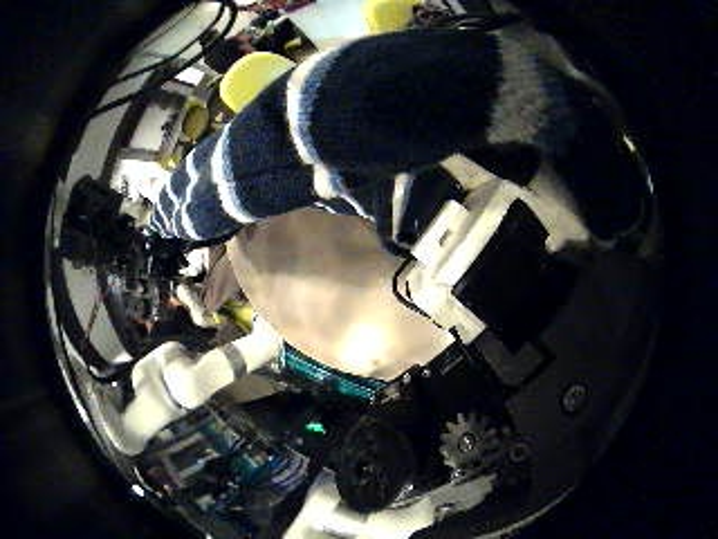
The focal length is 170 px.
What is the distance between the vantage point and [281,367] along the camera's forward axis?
458mm

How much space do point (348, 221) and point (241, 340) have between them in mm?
427

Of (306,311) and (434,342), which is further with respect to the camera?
(306,311)

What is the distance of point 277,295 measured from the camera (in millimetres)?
363

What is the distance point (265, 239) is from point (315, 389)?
0.403 m

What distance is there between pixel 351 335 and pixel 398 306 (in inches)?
4.12

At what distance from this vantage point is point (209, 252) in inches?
29.75

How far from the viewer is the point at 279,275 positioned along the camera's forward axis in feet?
1.161

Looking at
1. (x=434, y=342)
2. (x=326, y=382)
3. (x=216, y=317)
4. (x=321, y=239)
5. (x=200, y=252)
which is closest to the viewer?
(x=434, y=342)

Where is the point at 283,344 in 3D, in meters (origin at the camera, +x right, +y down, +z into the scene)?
(-0.202, 0.232, 0.446)

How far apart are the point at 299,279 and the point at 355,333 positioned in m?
0.152

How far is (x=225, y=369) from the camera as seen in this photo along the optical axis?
299 millimetres

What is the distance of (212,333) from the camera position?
43.70 inches

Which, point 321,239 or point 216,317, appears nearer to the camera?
point 321,239

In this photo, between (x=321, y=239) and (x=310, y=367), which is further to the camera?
(x=310, y=367)

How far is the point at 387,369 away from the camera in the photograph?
27.2 centimetres

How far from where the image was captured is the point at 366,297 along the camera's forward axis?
278 millimetres

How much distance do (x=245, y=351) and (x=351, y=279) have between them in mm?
349

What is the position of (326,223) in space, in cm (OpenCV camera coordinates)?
(-4.8, -7.5, 29.8)

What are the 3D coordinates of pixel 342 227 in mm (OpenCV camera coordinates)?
(-19, -64, 287)

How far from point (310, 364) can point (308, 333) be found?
0.164 meters

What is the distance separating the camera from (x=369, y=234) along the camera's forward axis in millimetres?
269

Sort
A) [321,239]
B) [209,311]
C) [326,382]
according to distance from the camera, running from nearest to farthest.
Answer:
[321,239], [326,382], [209,311]
